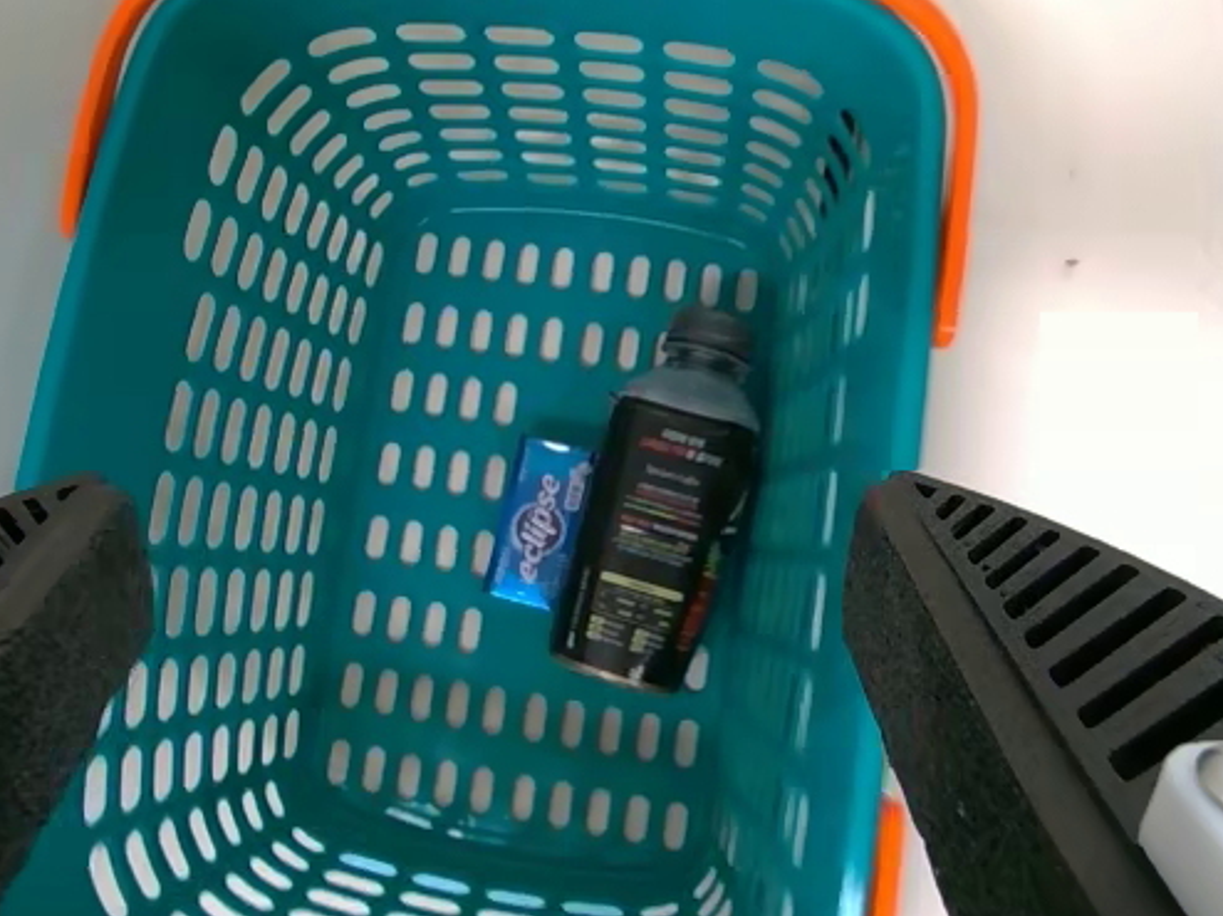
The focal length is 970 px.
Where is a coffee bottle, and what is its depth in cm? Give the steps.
Pixel: (649, 535)
Edge pixels: (617, 679), (721, 309)
Span in the image = √((721 − 617)² + (679 − 309)²) = 384 px
Actual span ≈ 16.2 cm
Distance from the camera = focal length × actual span ÷ span in the image = 970 × 16.2 ÷ 384 = 40.9 cm
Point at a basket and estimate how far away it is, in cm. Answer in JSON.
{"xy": [904, 233], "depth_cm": 27.7}
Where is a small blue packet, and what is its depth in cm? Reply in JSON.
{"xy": [538, 518], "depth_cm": 44.7}
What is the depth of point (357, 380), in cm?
47.2
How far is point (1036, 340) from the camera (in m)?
0.323
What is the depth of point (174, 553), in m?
0.353
